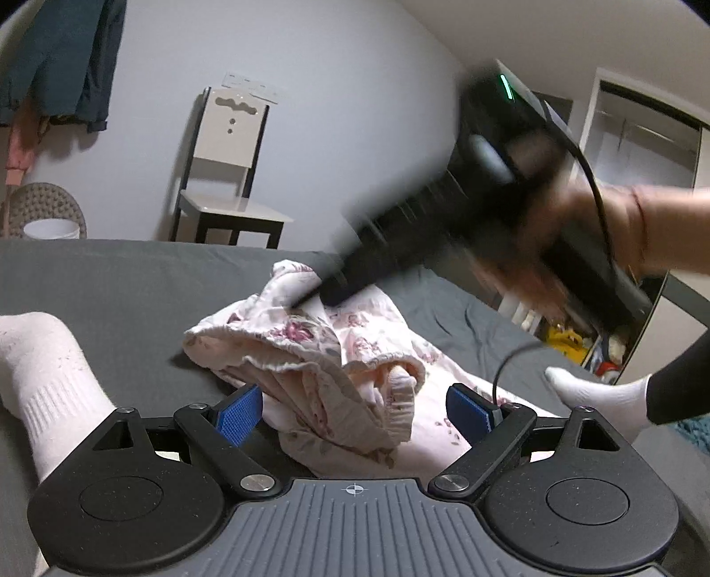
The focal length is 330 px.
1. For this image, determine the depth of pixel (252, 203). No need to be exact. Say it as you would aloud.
one hundred fifty-one centimetres
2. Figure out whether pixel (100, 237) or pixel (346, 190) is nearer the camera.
pixel (100, 237)
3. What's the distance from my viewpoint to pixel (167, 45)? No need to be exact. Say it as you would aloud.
ninety-seven centimetres
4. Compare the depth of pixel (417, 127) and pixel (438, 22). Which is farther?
pixel (417, 127)
